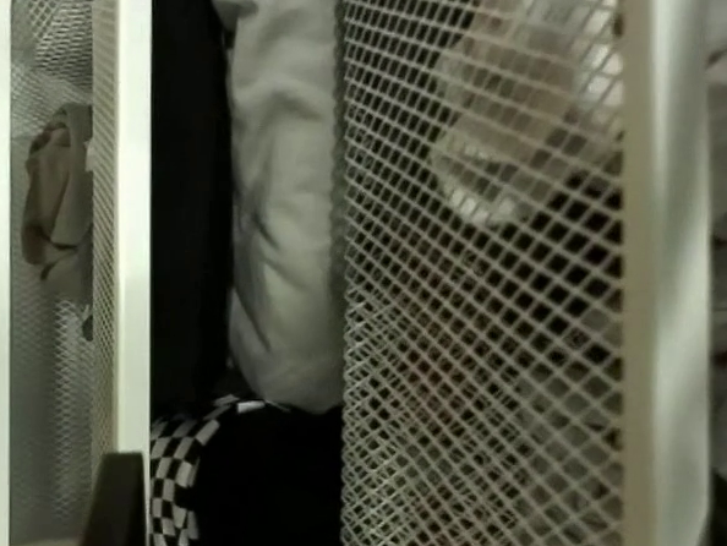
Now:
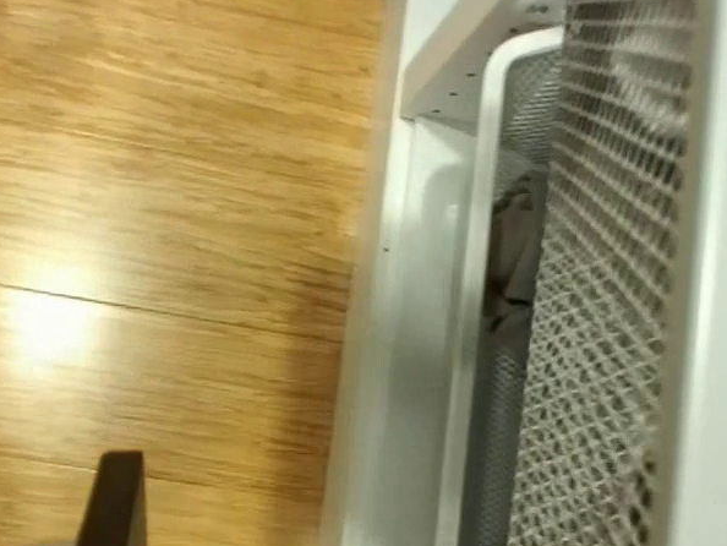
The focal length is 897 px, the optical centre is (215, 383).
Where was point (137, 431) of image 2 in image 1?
out of view
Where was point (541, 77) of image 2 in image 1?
[53, 5]
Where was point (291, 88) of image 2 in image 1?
out of view
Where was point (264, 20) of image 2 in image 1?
out of view
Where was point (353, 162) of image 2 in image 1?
out of view
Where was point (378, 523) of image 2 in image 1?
out of view
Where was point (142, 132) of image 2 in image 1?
out of view
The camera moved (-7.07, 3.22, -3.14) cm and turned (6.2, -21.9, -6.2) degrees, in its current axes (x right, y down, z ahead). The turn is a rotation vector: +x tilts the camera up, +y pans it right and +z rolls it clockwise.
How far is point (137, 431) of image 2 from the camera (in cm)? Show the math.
In image 1: out of view, so can't triangulate
Depth ≈ 74.1 cm
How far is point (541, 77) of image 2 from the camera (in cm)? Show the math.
In image 1: (53, 5)
Lens distortion: small
Without the rotation = (53, 5) rotated by (-6.2, 21.9, 6.2) degrees = (435, 115)
Shift in x = 435 − 541 = -106 px
Pixels from centre = 435 − 215 = 220 px
Depth = (focal length × move right − pixels from centre × move ahead) / shift = (897 × (-7.07) − 220 × (-3.14)) / (-106) = (-6341.79 − (-690.8)) / (-106) = -5650.99 / (-106) = 53.3 cm
